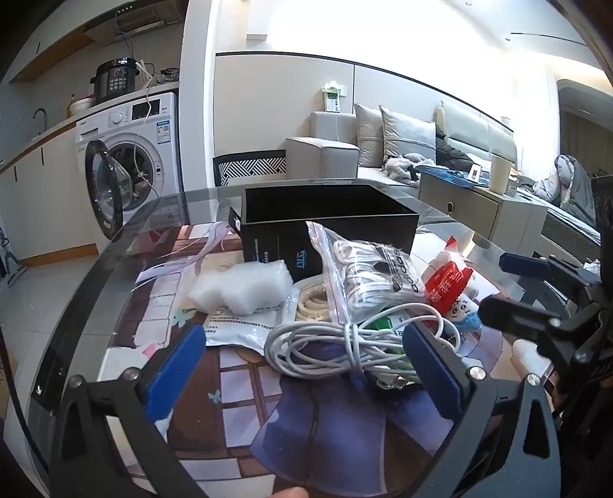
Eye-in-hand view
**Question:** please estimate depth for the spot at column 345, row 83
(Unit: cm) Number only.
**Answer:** 143.1

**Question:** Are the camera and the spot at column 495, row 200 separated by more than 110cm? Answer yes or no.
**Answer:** No

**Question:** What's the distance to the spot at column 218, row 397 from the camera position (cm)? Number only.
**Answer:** 12.9

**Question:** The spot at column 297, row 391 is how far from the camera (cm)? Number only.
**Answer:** 13.8

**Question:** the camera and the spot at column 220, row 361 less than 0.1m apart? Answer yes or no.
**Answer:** No

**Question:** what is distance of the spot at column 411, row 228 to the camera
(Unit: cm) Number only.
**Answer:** 22.8

